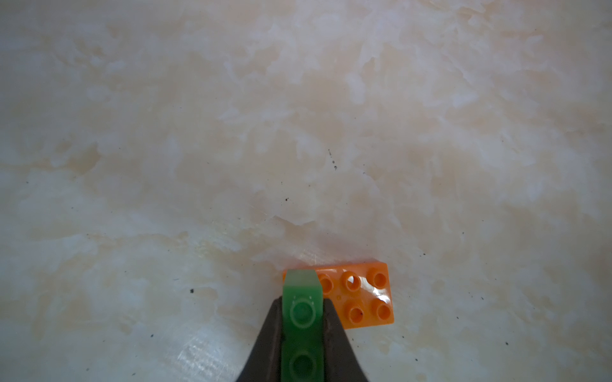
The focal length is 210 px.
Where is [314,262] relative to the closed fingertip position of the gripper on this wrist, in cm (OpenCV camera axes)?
(0.8, -0.6, 4.0)

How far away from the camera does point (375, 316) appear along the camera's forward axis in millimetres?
118

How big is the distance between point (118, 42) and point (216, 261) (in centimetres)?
16.2

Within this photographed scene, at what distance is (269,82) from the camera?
0.517 feet

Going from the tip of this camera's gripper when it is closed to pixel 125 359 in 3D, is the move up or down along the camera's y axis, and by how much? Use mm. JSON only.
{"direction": "down", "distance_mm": 38}

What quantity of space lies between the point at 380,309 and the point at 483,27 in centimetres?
23.6

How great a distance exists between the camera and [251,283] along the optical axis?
0.426ft

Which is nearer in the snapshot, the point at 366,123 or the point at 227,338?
the point at 227,338

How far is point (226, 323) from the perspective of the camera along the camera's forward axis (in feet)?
0.41

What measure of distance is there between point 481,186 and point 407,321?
0.10m

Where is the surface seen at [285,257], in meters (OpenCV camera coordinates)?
(-0.010, 0.041, 0.134)

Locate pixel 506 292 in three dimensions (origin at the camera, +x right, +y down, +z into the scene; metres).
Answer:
(0.137, 0.066, 0.143)

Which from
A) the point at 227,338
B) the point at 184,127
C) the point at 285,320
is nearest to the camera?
the point at 285,320

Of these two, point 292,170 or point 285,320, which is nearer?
point 285,320

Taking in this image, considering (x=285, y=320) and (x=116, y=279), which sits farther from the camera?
(x=116, y=279)

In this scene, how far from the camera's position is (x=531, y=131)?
0.17 metres

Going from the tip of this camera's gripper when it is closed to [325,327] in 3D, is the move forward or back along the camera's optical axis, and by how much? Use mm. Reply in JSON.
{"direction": "back", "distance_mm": 20}

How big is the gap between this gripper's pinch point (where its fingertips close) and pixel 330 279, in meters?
0.03

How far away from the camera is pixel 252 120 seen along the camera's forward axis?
151 mm

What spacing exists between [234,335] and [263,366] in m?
0.08

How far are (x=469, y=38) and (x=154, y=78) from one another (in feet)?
0.83

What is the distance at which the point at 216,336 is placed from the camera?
12.3 centimetres

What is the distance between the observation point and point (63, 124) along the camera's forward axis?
0.14 meters

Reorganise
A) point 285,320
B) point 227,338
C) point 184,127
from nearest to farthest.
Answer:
point 285,320
point 227,338
point 184,127

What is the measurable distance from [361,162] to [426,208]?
54 mm

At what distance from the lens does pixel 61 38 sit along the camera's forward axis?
0.490 feet

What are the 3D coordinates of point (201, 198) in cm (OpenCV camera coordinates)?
(-6.4, 0.7, 13.7)
